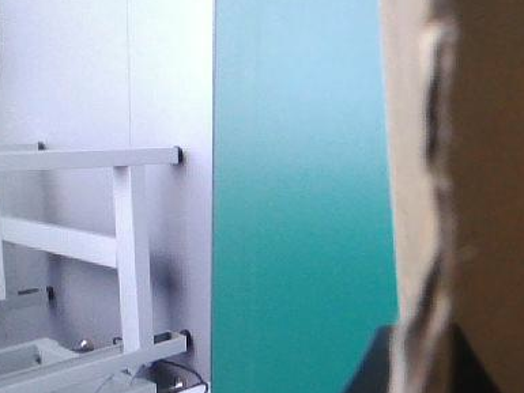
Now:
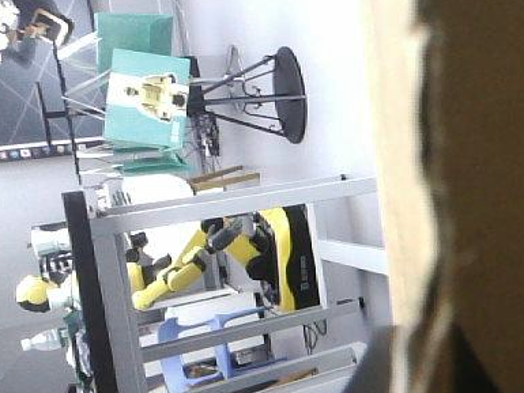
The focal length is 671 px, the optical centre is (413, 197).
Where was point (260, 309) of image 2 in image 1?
out of view
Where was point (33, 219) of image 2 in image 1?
out of view
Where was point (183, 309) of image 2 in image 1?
out of view
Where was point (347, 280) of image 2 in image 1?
[34, 267]
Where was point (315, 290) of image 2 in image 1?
out of view
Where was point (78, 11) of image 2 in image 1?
out of view
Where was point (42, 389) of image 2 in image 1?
out of view
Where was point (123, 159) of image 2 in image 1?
out of view
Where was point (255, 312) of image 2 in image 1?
out of view
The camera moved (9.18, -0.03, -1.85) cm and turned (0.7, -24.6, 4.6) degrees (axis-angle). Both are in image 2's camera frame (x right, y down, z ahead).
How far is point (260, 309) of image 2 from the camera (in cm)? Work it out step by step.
Same point in image 1: out of view, so can't triangulate
Estimated depth ≈ 340.9 cm
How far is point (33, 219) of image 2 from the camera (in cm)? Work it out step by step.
Same point in image 1: out of view, so can't triangulate
Estimated depth ≈ 420.1 cm
